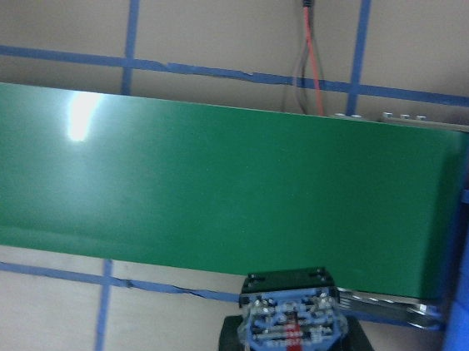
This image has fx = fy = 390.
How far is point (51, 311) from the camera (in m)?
0.439
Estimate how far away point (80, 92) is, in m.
0.343
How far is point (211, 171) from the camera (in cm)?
34.2
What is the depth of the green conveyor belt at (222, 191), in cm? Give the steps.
True size ≈ 14.4 cm
Opposite edges: (213, 270), (232, 108)
Apparent size = √((232 − 213)² + (270 − 108)²) = 163 px
Distance = focal length × true size ÷ apparent size = 390 × 14.4 ÷ 163 = 34.5 cm
